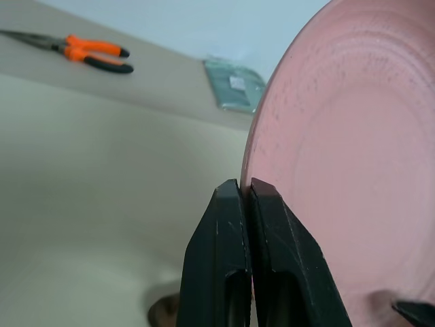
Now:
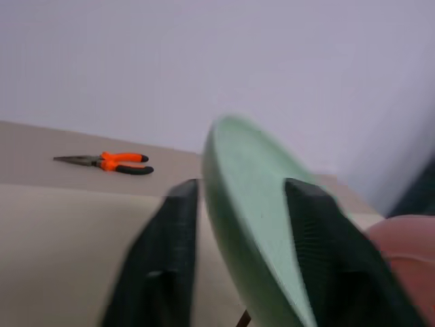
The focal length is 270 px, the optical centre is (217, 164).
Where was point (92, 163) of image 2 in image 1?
[52, 47]
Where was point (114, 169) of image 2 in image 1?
[82, 59]
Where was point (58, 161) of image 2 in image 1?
[7, 37]
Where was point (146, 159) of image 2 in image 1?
[127, 53]
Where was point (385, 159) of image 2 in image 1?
hidden
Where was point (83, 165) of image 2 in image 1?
[41, 48]
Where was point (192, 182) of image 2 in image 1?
on the gripper
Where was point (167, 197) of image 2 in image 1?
on the gripper
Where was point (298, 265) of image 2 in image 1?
on the gripper
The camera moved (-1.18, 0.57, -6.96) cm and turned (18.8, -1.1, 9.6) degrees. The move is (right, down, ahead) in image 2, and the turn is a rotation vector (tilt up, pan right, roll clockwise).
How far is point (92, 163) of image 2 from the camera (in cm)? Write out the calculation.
Same point in image 1: (52, 47)
Lens distortion: small
Corrected for the turn = (52, 47) rotated by (-18.8, 1.1, -9.6) degrees = (61, 168)
Disparity in x = 61 - 92 = -31 px
Pixels from centre = 61 - 217 = -156 px
Depth = (focal length * move right - pixels from centre * move ahead) / disparity = (270 * (-1.18) - (-156) * (-6.96)) / (-31) = (-318.6 - 1085.76) / (-31) = -1404.36 / (-31) = 45.3 cm
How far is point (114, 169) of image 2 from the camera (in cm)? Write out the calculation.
Same point in image 1: (82, 59)
Lens distortion: small
Corrected for the turn = (82, 59) rotated by (-18.8, 1.1, -9.6) degrees = (88, 174)
Disparity in x = 88 - 114 = -26 px
Pixels from centre = 88 - 217 = -129 px
Depth = (focal length * move right - pixels from centre * move ahead) / disparity = (270 * (-1.18) - (-129) * (-6.96)) / (-26) = (-318.6 - 897.84) / (-26) = -1216.44 / (-26) = 46.8 cm
